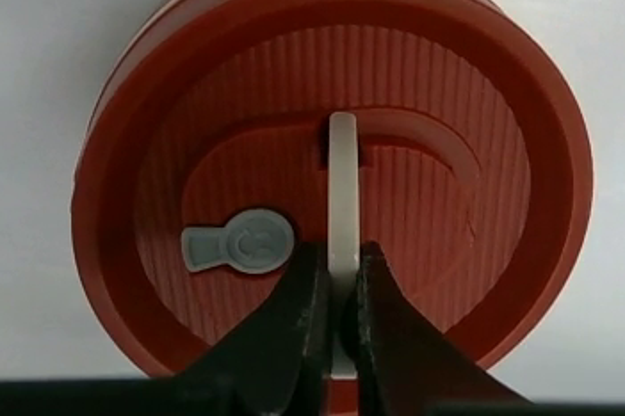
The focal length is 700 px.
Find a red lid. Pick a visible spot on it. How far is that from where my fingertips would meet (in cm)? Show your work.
Where the fingertips would meet: at (341, 261), depth ~ 14.9 cm
Red lid: at (298, 29), depth ~ 13.0 cm
Ahead = object depth - fingertip depth = 13.0 - 14.9 = -1.9 cm
Right of the fingertips ~ -0.8 cm
Down from the fingertips ~ -4.6 cm
Total distance = sqrt(ahead**2 + right**2 + down**2) = sqrt((-1.9)**2 + (-0.8)**2 + (-4.6)**2) = 5.0 cm
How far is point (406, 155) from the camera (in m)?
0.14
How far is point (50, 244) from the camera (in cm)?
21.0
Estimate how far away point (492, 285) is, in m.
0.17
